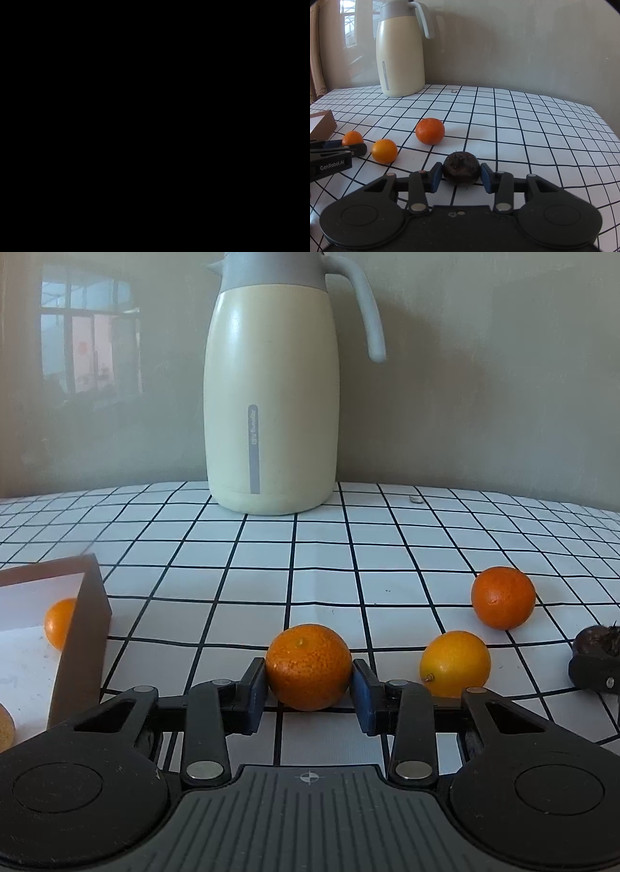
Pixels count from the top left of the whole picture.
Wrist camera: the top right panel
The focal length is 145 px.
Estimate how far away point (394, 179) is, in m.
0.082
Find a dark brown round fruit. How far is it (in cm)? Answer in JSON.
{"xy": [461, 167], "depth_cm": 13.0}
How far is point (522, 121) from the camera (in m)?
0.275
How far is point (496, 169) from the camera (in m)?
0.183
